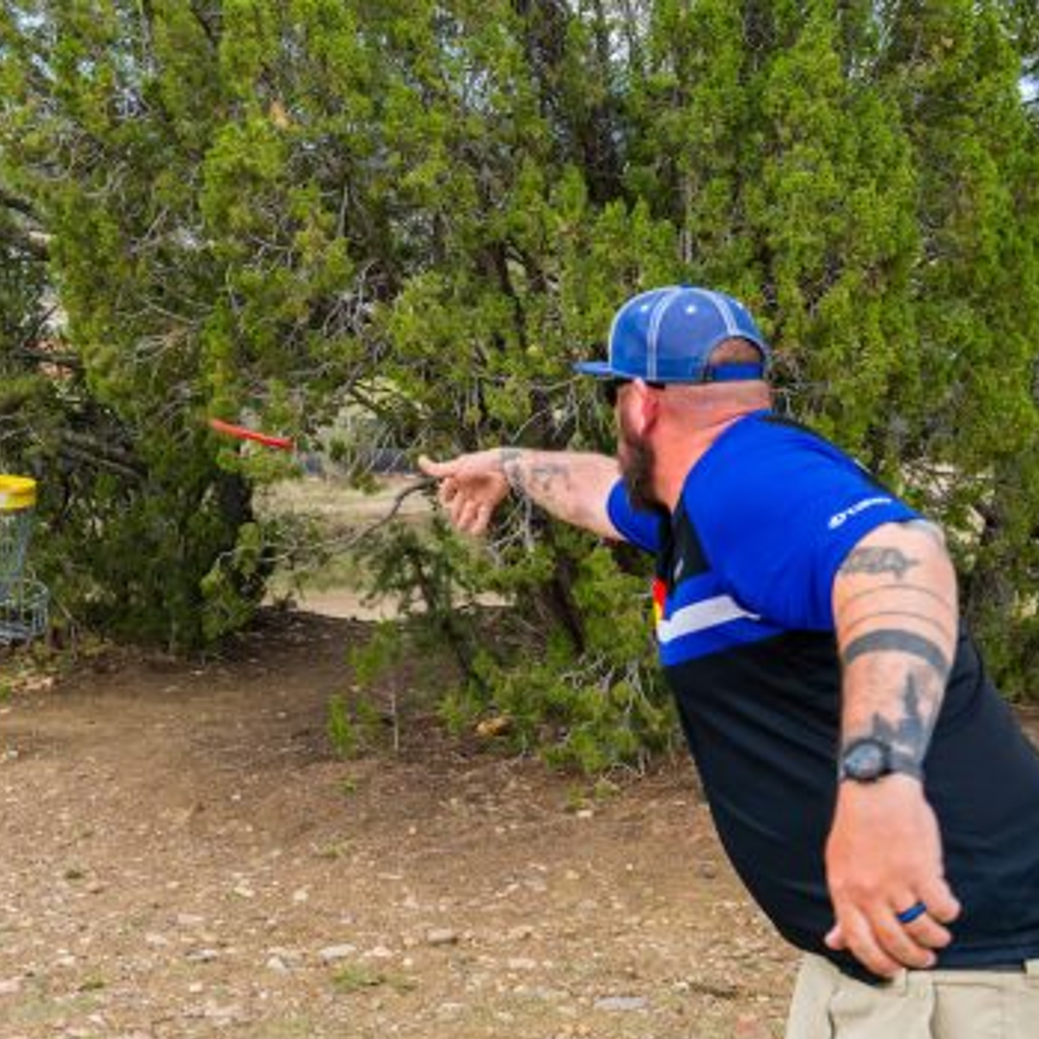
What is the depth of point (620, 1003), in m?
4.502
